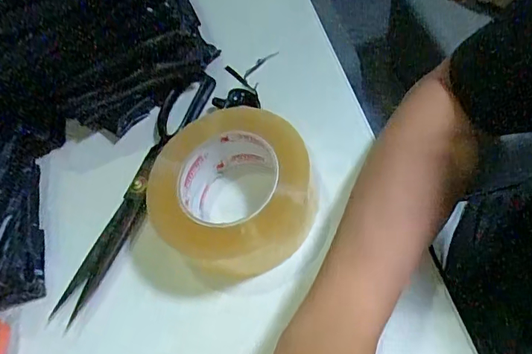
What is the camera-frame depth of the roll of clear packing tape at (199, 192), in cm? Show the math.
Edge pixels: (235, 106), (236, 279)
True size across the line of sight ≈ 13.7 cm
Size in pixels = √((236 - 235)² + (279 - 106)²) = 173 px
Focal length ≈ 450 px
Distance from the camera = focal length · true size / size in pixels = 450 · 13.7 / 173 = 35.6 cm
